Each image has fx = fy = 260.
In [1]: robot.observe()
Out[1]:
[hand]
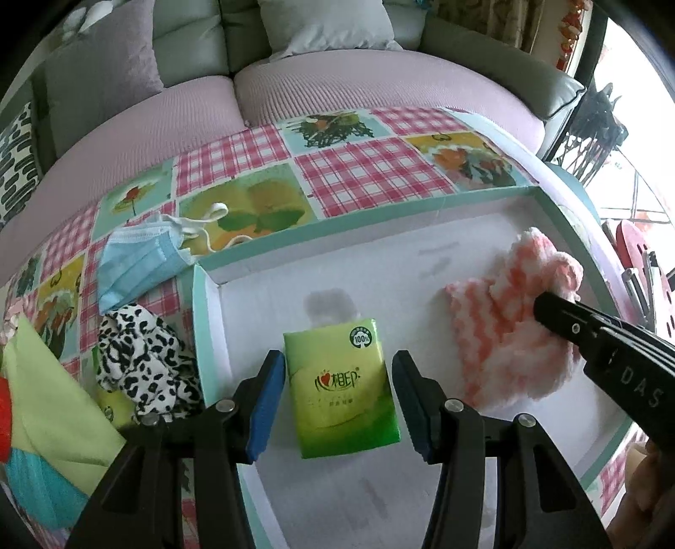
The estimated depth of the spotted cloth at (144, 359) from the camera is 4 inches.
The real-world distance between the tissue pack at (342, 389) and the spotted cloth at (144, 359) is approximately 4 inches.
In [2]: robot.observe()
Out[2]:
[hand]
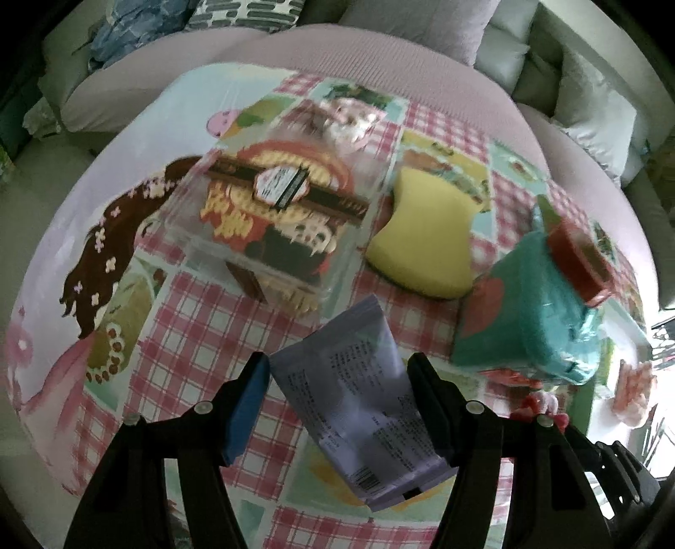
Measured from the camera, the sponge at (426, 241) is 6 inches away.
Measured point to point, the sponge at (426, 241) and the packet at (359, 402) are 4 inches apart.
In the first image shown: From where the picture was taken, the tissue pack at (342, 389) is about 4 inches away.
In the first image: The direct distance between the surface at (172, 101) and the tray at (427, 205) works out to 23 inches.
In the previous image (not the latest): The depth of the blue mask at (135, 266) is 6 inches.
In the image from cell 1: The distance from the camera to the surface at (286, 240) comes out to 6 inches.
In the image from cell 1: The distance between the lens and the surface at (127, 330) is 4 inches.
